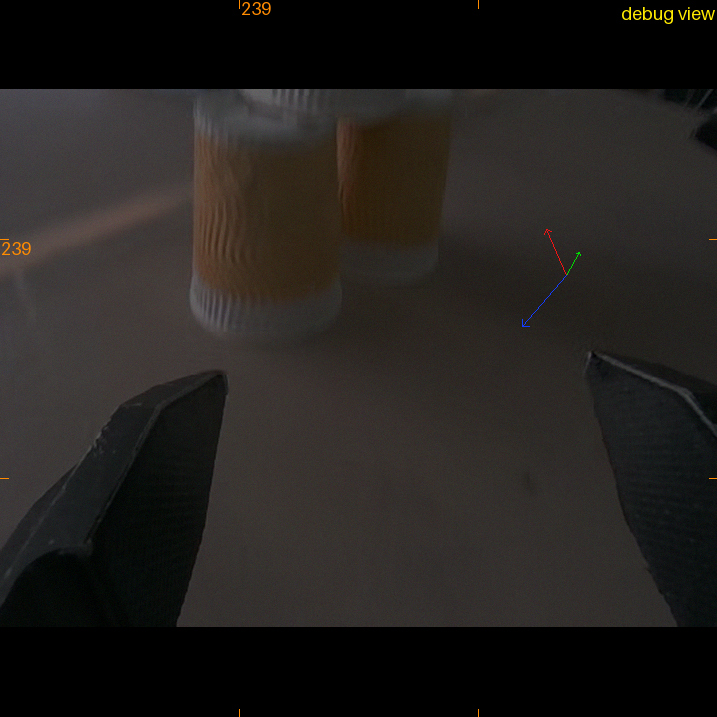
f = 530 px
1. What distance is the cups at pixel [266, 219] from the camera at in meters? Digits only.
0.211
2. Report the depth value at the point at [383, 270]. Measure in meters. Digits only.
0.282
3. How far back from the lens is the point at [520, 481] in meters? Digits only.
0.202
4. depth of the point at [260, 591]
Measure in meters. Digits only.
0.160
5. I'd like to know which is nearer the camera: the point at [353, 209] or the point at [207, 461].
point at [207, 461]
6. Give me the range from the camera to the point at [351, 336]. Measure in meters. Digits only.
0.255
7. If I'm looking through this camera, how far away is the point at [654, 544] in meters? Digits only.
0.079
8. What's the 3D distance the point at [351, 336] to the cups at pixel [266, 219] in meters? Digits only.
0.072
